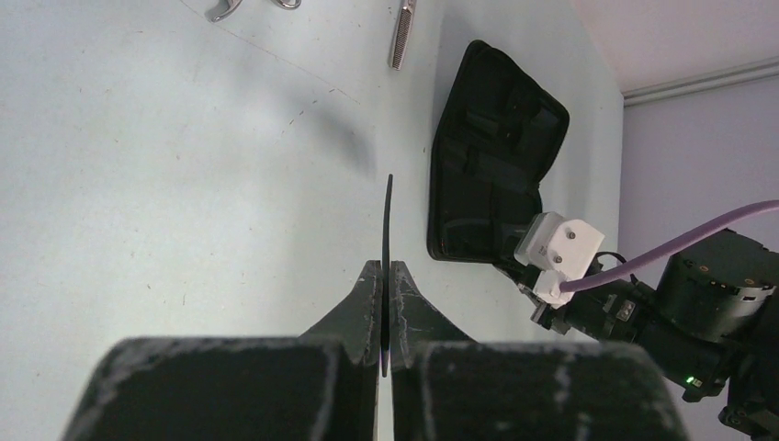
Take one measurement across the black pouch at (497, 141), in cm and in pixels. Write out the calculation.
Actual span: about 20.6 cm
Endpoints: (461, 261), (520, 70)
Apparent span = sqrt((520 - 461)^2 + (261 - 70)^2) = 200 px
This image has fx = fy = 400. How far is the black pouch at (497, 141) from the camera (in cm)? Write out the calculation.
Distance from the camera = focal length * actual span / apparent span = 400 * 20.6 / 200 = 41.2 cm
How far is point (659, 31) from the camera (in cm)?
70.2
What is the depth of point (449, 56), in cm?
40.6
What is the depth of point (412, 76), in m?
0.364
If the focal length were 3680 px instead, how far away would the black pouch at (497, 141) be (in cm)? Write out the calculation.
Distance from the camera = focal length * actual span / apparent span = 3680 * 20.6 / 200 = 379.0 cm
